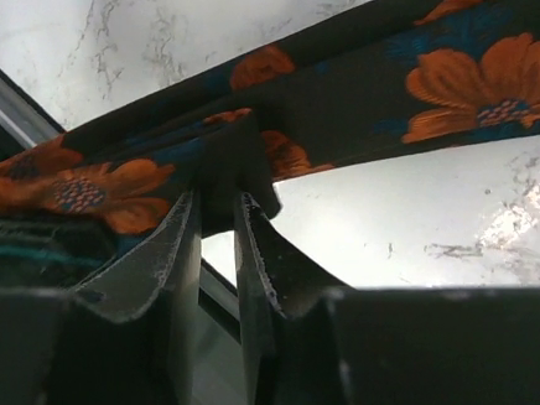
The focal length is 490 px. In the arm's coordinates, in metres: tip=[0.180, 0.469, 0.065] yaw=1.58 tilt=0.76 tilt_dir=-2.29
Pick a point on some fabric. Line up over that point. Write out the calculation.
Fabric: at (499, 47)
Going straight down, the gripper lands at: (216, 202)
Gap right in the image ≈ 0.064 m
Gap up in the image ≈ 0.049 m
Image right, in the arm's axes = (cos(yaw), sin(yaw)) = (cos(1.58), sin(1.58)) = (-0.009, 1.000)
Image up, in the arm's axes = (-sin(yaw), cos(yaw)) = (-1.000, -0.009)
Move = gap right × image right + gap up × image up = 0.064 × (-0.009, 1.000) + 0.049 × (-1.000, -0.009) = (-0.050, 0.064) m
New position = tip + move = (0.180, 0.469) + (-0.050, 0.064) = (0.130, 0.533) m
Distance to move = √((-0.050)² + 0.064²) = 0.081 m
Already lined up (within 0.02 m)? 0.081 ≥ 0.02, so no
